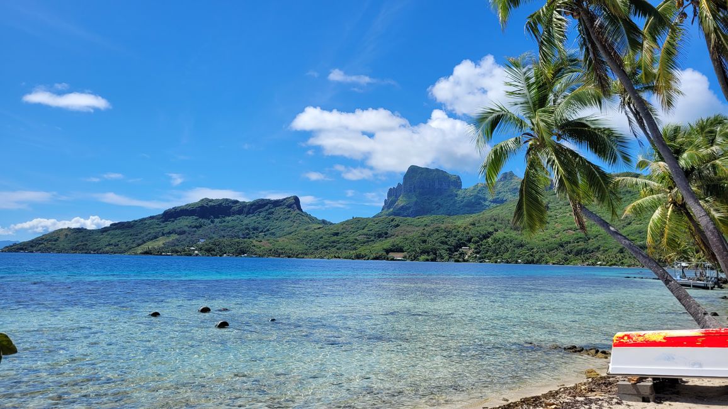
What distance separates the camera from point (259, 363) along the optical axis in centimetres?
1279

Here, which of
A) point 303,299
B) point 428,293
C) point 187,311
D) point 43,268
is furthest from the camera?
point 43,268

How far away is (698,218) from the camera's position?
384 inches

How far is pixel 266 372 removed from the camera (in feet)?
38.5

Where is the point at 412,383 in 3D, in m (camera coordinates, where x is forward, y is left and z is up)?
(10.80, -1.23, -4.56)

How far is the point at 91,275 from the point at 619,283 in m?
70.8

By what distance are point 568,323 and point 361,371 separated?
1404 centimetres

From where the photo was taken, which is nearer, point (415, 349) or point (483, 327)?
point (415, 349)

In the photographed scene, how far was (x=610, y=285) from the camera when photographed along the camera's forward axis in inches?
2133

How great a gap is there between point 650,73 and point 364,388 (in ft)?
37.0

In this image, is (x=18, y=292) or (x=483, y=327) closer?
(x=483, y=327)

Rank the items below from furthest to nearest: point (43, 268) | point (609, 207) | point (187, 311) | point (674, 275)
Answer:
point (43, 268), point (674, 275), point (187, 311), point (609, 207)

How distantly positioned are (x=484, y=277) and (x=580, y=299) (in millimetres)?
32014

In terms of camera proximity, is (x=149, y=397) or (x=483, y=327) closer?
(x=149, y=397)

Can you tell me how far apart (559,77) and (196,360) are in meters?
14.2

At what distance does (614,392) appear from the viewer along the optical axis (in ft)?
27.6

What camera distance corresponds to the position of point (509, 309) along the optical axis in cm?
2720

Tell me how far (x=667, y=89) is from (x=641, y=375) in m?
7.09

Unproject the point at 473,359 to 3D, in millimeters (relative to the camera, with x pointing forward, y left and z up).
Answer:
(13391, -3446, -4896)

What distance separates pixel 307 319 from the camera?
22.0 metres

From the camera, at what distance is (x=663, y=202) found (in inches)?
642

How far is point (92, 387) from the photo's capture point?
1018 centimetres

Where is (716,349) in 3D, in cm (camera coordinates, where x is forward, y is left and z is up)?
(693, -577, -237)
